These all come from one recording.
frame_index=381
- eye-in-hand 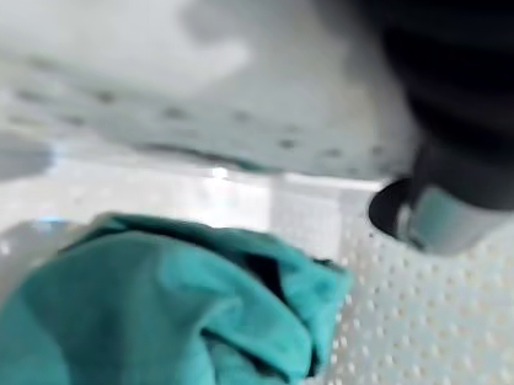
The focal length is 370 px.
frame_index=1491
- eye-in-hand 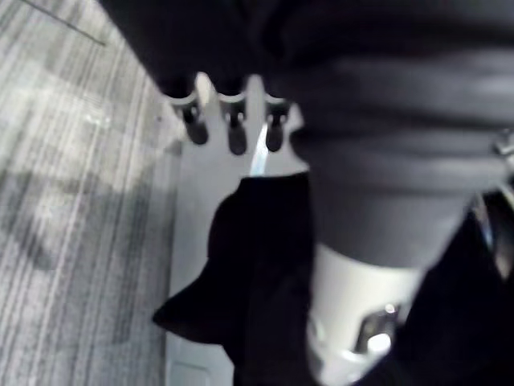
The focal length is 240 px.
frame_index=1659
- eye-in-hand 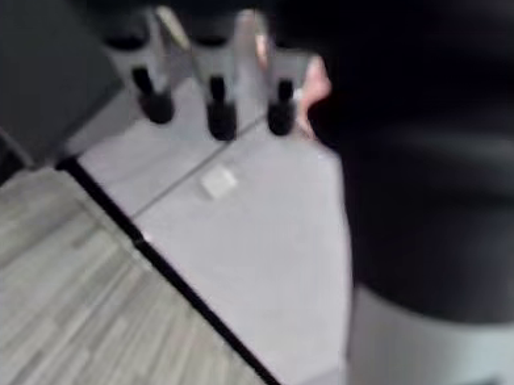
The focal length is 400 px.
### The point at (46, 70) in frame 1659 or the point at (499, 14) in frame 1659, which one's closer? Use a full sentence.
Out of the point at (499, 14) in frame 1659 and the point at (46, 70) in frame 1659, closest to the camera is the point at (499, 14) in frame 1659.

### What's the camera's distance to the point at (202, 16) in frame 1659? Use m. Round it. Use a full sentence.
By my estimate, the point at (202, 16) in frame 1659 is 0.08m from the camera.

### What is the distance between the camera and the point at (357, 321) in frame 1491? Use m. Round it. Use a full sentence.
The camera depth at the point at (357, 321) in frame 1491 is 0.07m.

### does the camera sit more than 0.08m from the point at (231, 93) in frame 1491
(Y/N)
Y

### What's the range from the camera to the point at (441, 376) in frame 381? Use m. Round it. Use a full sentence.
The distance between the lens and the point at (441, 376) in frame 381 is 0.17m.

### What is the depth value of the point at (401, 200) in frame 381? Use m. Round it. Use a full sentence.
Seen from the camera, the point at (401, 200) in frame 381 lies at a depth of 0.08m.

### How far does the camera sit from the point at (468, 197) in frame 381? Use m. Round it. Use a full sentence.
The distance from the camera to the point at (468, 197) in frame 381 is 0.06m.

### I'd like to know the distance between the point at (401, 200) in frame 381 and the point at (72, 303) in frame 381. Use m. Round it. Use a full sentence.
As the crow flies, the point at (401, 200) in frame 381 to the point at (72, 303) in frame 381 is 0.08m.

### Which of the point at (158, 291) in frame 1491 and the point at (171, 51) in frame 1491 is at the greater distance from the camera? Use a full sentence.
Of the two, the point at (158, 291) in frame 1491 and the point at (171, 51) in frame 1491, the farther is the point at (158, 291) in frame 1491.

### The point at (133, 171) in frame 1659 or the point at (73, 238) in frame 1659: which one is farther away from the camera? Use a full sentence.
From the camera's viewpoint, the farther of the point at (133, 171) in frame 1659 and the point at (73, 238) in frame 1659 is the point at (133, 171) in frame 1659.

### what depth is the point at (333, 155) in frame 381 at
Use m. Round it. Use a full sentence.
The point at (333, 155) in frame 381 appears at a camera distance of 0.08m.

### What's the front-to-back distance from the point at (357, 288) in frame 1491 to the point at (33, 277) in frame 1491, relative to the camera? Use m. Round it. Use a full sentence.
The front-to-back separation from the point at (357, 288) in frame 1491 back to the point at (33, 277) in frame 1491 is 0.17m.

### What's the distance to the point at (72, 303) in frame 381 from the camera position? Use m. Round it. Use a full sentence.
The camera sees the point at (72, 303) in frame 381 at a depth of 0.10m.

